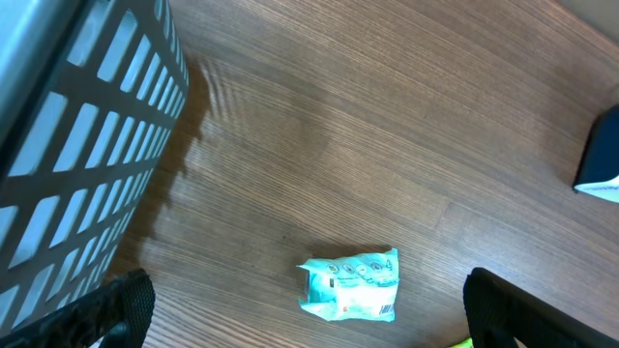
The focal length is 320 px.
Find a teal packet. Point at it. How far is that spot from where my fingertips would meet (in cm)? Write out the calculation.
Where the fingertips would meet: pixel (307, 286), depth ≈ 9.5 cm
Teal packet: pixel (351, 286), depth ≈ 31.2 cm
Forward = object depth - fingertip depth = 31.2 - 9.5 = 21.7 cm
Right of the fingertips ≈ 4.1 cm
Down from the fingertips ≈ 7.7 cm
Distance = sqrt(forward^2 + right^2 + down^2) = sqrt(21.7^2 + 4.1^2 + 7.7^2) = 23.4 cm
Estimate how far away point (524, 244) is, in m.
0.394
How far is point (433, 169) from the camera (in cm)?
36.8
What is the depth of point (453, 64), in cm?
36.6
